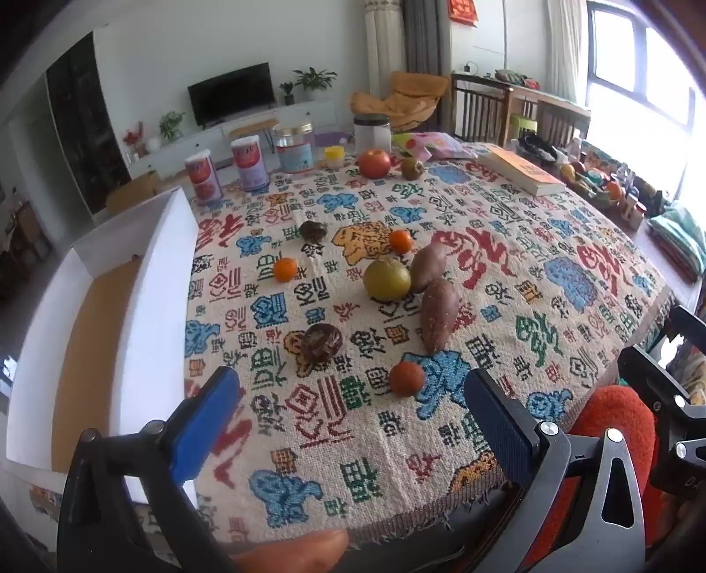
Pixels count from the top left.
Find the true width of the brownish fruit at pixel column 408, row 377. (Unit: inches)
1.3

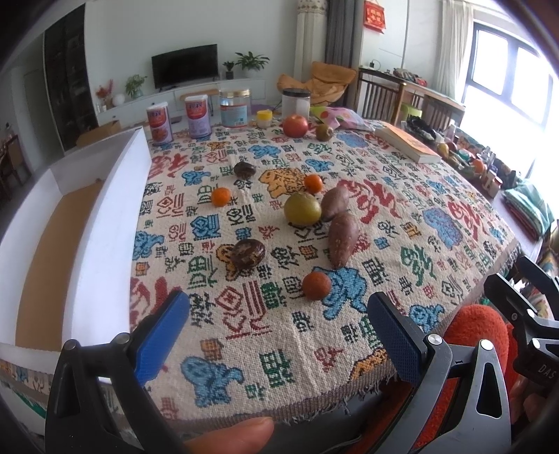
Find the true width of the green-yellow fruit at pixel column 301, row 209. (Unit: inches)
2.0

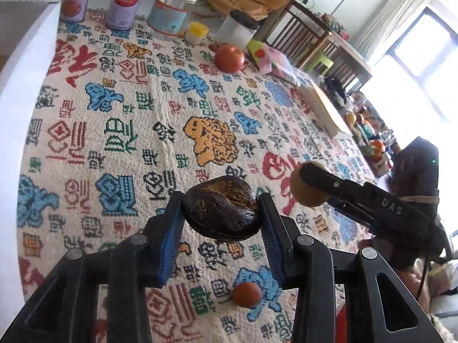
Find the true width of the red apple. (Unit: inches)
2.7

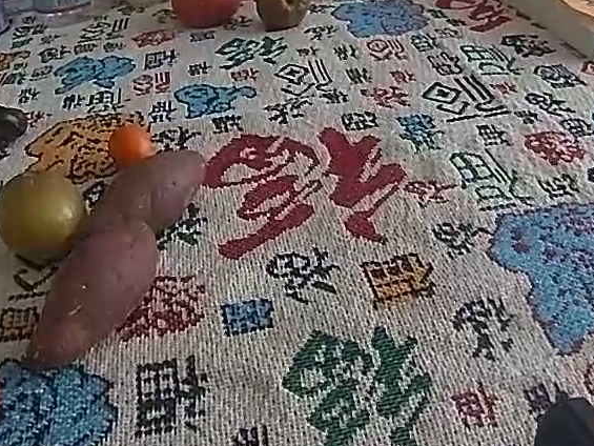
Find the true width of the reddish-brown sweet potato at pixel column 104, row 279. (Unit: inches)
1.6

